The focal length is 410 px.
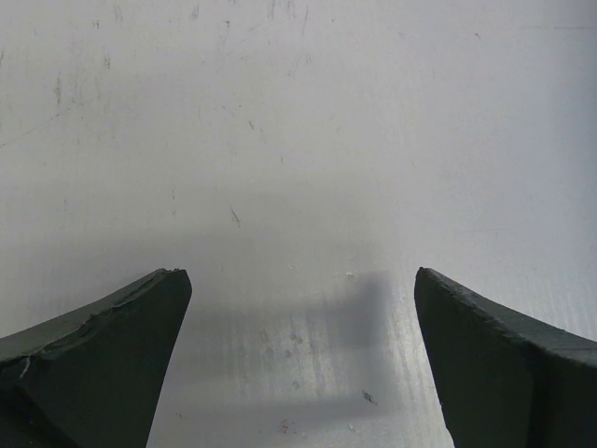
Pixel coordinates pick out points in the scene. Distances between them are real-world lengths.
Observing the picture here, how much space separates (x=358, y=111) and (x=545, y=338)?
0.139 meters

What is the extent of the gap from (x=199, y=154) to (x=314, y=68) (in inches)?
2.83

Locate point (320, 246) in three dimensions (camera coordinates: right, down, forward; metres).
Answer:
(0.009, 0.010, 0.176)

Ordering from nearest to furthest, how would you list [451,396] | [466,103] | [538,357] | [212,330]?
[538,357], [451,396], [212,330], [466,103]

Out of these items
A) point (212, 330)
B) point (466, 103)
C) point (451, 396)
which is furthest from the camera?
point (466, 103)

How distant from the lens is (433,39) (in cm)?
21.2

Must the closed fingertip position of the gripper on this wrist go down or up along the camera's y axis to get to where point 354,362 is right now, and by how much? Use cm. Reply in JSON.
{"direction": "down", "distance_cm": 3.7}

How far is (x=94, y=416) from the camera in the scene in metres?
0.087

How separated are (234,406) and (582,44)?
256 millimetres

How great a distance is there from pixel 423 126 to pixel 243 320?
124mm

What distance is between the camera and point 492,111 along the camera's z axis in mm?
202

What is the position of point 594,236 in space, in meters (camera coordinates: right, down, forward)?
(0.139, 0.006, 0.187)

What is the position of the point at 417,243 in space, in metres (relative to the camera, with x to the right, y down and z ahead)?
(0.053, 0.009, 0.180)

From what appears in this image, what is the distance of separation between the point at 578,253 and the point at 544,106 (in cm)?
7.7

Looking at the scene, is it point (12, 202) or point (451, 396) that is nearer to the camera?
point (451, 396)

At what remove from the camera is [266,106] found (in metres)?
0.192

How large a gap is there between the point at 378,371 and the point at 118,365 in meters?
0.104

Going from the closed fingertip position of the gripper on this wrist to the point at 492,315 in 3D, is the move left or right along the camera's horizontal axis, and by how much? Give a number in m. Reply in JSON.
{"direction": "right", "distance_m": 0.047}

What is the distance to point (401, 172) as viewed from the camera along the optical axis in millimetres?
189

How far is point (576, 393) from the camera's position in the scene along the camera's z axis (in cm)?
6.2

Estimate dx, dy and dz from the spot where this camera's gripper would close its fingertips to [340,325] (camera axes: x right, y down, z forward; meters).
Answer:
(0.018, 0.022, 0.018)

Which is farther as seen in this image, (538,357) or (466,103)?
(466,103)

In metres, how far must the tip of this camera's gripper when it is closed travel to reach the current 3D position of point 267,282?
0.024

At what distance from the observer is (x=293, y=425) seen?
155 mm

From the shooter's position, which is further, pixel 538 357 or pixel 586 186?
pixel 586 186

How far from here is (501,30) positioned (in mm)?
218

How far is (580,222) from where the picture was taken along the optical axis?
18.9 cm
